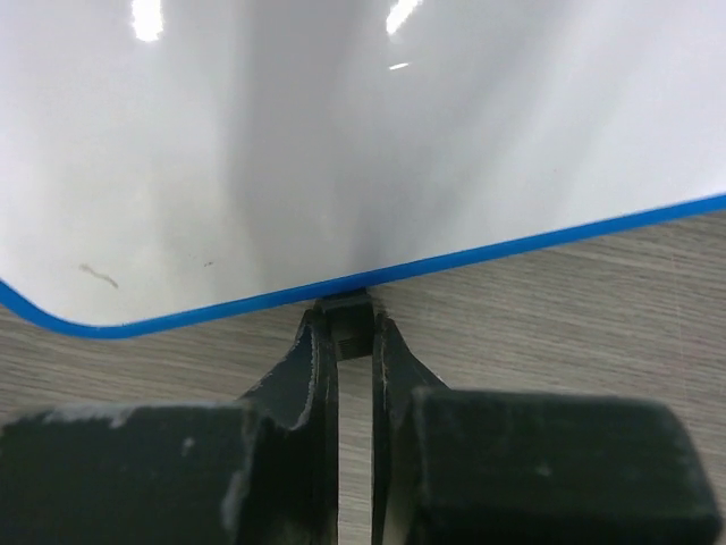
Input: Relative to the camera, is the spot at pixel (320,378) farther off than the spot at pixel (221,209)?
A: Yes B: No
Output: B
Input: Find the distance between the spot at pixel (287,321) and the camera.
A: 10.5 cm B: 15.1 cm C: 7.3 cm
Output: B
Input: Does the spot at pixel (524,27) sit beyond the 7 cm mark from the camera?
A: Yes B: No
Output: A
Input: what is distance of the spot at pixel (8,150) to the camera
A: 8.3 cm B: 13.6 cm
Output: B
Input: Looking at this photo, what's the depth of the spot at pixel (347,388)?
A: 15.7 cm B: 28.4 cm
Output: A
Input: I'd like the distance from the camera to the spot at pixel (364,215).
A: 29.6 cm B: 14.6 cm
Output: B
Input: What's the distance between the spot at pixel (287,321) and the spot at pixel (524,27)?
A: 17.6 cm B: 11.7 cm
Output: B
